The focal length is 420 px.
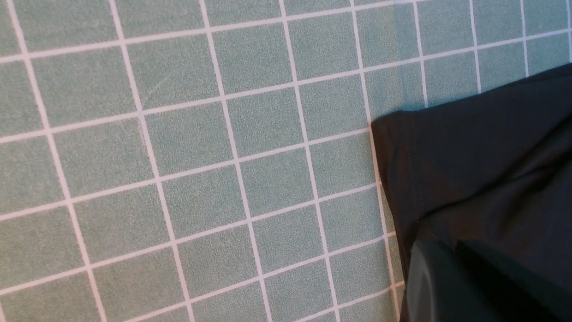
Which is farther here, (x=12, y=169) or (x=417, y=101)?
(x=417, y=101)

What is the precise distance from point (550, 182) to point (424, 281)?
27.3 cm

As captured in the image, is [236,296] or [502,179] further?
[502,179]

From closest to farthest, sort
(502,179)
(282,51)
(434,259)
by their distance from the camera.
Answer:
(434,259) < (282,51) < (502,179)

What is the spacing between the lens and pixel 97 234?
0.777ft

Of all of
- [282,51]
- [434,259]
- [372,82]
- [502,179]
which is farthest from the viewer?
[502,179]

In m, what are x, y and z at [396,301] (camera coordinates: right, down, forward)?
(0.083, 0.104, 0.309)

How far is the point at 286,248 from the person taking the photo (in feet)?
0.905

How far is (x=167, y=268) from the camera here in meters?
0.252

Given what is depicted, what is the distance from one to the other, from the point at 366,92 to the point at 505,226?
149 mm

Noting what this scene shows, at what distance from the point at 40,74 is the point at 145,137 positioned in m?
0.061

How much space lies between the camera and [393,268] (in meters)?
0.305

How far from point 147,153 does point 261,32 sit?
0.099 m

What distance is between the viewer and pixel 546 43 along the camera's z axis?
329mm

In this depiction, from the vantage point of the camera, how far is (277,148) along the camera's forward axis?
10.49 inches

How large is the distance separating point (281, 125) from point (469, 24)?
0.160 metres

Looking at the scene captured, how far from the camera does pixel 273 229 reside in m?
0.272

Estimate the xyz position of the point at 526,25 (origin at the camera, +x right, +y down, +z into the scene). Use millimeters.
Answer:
(184, -104, 321)

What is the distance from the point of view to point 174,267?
253mm

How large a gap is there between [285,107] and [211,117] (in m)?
0.048

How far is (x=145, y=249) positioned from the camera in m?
0.246

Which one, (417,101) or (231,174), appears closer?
(231,174)

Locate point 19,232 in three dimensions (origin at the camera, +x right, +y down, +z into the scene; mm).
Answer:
(-142, 38, 224)
